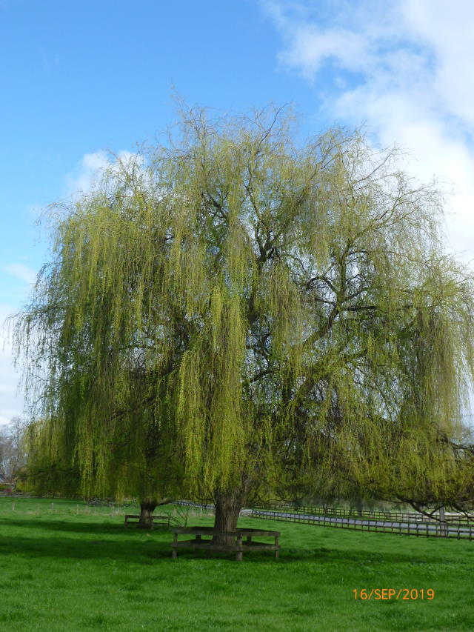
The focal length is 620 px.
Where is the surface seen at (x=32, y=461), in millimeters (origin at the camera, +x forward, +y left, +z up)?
(16641, 5520, -3933)

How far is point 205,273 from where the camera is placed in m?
13.0

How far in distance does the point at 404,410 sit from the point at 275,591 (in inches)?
189

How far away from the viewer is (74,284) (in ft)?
43.2

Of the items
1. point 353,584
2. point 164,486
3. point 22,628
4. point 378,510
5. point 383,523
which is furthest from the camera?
point 378,510

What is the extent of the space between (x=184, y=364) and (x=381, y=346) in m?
4.31

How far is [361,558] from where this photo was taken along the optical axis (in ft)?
55.3

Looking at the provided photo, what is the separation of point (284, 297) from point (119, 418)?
4.42 meters

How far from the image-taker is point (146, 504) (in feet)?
88.9

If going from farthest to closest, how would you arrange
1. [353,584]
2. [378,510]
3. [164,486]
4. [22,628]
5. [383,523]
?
1. [378,510]
2. [383,523]
3. [164,486]
4. [353,584]
5. [22,628]

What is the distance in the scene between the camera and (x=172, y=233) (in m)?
13.6

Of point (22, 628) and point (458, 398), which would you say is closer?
point (22, 628)

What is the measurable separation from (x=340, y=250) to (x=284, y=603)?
746cm

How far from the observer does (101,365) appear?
12.8m

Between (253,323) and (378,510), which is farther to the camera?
(378,510)

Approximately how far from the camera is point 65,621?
8.12 m

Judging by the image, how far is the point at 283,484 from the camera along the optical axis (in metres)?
13.6

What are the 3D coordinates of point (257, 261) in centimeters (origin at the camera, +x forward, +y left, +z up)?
(1369, -45, 120)

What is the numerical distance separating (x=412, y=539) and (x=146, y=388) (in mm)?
21789

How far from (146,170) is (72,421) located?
5993mm

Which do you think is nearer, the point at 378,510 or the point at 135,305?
the point at 135,305

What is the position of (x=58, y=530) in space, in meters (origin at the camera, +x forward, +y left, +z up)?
(25.94, 7.48, -9.02)

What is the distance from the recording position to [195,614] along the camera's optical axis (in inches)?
342
